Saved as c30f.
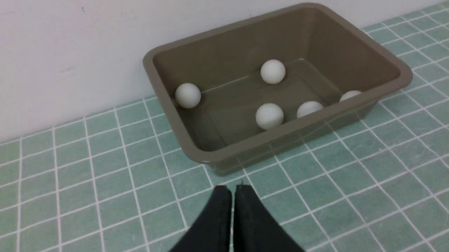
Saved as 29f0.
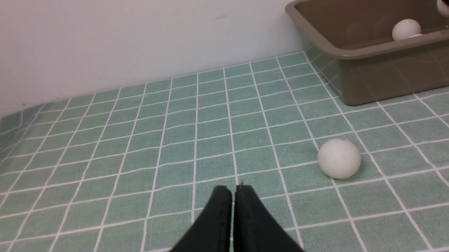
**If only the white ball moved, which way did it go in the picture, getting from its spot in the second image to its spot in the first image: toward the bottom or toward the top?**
Toward the top

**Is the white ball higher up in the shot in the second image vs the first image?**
No

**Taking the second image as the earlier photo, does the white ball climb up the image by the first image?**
Yes

